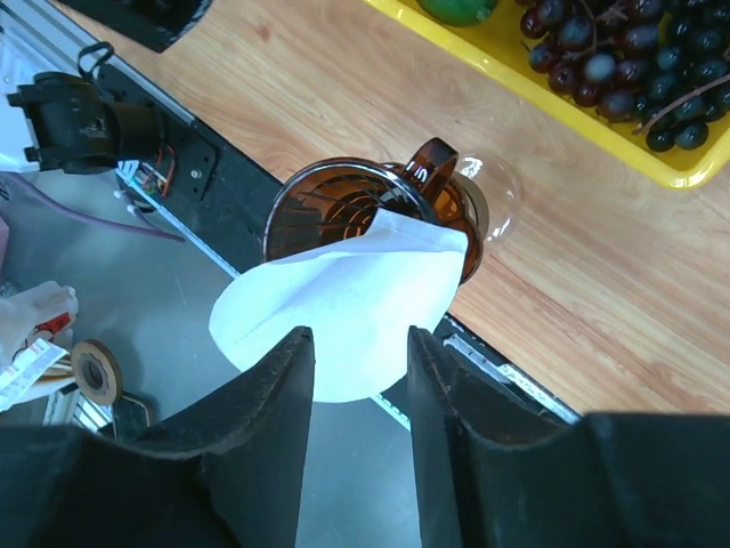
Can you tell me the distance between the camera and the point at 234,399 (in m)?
0.09

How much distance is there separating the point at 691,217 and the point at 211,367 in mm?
532

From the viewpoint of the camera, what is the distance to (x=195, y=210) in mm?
563

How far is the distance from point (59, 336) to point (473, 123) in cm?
67.3

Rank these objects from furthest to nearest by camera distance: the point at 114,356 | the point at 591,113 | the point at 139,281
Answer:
the point at 114,356 > the point at 139,281 > the point at 591,113

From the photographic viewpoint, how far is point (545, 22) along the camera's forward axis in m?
0.31

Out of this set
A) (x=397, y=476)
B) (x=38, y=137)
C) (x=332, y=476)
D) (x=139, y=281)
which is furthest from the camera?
(x=139, y=281)

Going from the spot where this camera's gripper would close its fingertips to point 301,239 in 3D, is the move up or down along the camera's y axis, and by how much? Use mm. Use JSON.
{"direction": "up", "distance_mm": 37}

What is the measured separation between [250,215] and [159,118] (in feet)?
0.50

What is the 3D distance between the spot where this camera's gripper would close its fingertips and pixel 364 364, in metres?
0.06

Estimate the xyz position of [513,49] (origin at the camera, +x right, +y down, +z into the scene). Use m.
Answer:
(0.106, -0.160, 0.346)

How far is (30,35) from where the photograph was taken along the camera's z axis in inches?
24.46

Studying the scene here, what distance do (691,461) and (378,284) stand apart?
152 millimetres

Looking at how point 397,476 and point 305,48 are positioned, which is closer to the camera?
point 305,48

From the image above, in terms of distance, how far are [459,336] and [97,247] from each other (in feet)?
1.70

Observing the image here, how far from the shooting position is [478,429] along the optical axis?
68 millimetres

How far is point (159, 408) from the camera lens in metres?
0.70

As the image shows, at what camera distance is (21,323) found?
63.7 cm

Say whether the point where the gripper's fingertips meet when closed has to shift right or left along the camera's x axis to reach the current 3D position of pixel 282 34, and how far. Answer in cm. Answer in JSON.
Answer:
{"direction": "left", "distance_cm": 7.1}

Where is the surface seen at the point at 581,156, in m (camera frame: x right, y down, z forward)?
(0.164, -0.089, 0.370)

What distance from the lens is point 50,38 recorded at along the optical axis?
0.60 meters

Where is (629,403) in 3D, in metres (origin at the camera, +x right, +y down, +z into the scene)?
(0.216, 0.106, 0.401)

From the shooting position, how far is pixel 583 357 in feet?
1.34

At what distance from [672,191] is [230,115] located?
0.41 metres

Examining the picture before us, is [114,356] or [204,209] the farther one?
[114,356]

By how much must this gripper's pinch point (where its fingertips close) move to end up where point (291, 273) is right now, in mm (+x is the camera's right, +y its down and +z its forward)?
(-21, -17, 39)
